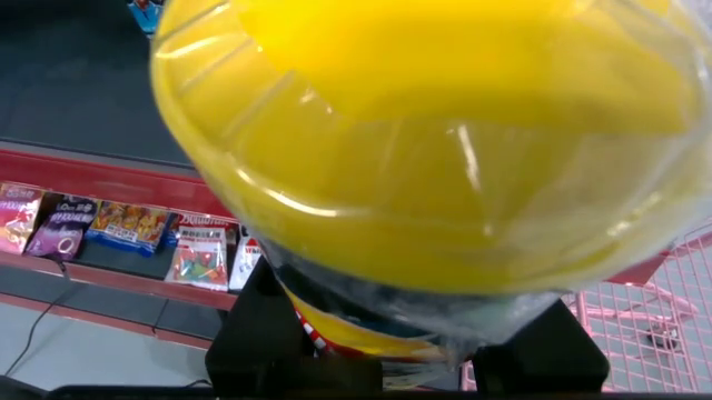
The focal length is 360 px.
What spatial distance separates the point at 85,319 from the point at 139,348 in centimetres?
19.6

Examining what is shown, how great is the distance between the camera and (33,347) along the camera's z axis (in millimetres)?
1138

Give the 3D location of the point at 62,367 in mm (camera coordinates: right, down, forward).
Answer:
(-874, 498, 1108)

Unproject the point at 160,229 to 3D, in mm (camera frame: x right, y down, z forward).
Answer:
(-395, 58, 750)

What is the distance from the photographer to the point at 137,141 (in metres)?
0.353

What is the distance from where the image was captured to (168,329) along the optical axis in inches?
42.42

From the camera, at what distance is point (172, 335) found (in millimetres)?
1075

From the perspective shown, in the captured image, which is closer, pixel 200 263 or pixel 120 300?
pixel 200 263

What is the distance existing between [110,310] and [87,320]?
9.1 cm

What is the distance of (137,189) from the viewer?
1.135 feet

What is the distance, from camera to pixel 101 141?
35.6 cm

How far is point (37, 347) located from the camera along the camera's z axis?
113.8cm

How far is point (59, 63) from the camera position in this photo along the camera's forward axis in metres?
0.432

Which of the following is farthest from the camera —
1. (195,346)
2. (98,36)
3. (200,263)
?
(195,346)

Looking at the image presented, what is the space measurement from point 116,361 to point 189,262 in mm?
655

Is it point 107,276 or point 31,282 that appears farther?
point 31,282

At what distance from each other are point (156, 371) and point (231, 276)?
24.57 inches

